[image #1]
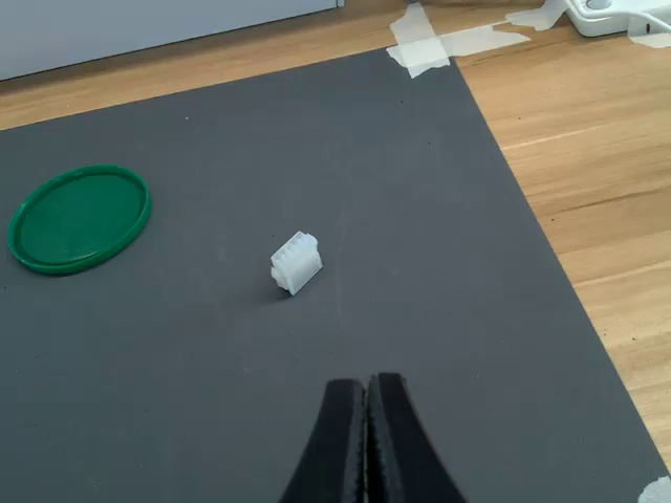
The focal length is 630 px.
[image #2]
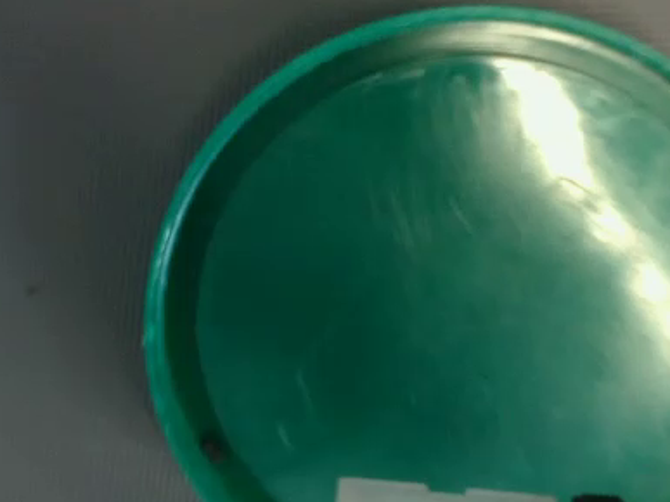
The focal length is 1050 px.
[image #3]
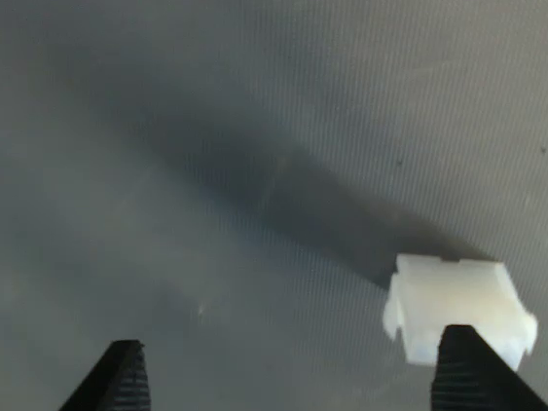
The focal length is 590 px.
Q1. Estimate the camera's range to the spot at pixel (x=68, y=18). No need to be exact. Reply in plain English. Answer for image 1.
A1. The spot at pixel (x=68, y=18) has a depth from the camera of 494 mm.

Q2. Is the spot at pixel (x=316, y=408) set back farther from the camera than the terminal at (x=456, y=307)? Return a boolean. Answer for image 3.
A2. True

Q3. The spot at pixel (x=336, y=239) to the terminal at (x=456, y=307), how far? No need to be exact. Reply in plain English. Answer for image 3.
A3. As the crow flies, the spot at pixel (x=336, y=239) to the terminal at (x=456, y=307) is 30 mm.

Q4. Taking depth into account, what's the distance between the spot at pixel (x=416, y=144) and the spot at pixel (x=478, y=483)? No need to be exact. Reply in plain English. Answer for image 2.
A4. Going straight from the spot at pixel (x=416, y=144) to the spot at pixel (x=478, y=483) covers 50 mm.

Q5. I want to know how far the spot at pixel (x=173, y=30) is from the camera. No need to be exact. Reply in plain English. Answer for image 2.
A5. The distance from the camera to the spot at pixel (x=173, y=30) is 134 mm.

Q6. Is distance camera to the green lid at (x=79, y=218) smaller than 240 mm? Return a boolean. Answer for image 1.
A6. False

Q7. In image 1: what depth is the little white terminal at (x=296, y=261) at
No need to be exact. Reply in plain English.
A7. The little white terminal at (x=296, y=261) is at a depth of 329 mm.

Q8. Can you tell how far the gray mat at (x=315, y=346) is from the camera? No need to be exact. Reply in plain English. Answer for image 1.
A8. The depth at the gray mat at (x=315, y=346) is 318 mm.

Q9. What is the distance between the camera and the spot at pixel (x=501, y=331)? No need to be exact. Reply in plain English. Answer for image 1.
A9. Along the camera's viewing axis, the spot at pixel (x=501, y=331) is 309 mm out.

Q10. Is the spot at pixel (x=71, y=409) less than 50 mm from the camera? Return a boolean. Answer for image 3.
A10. False

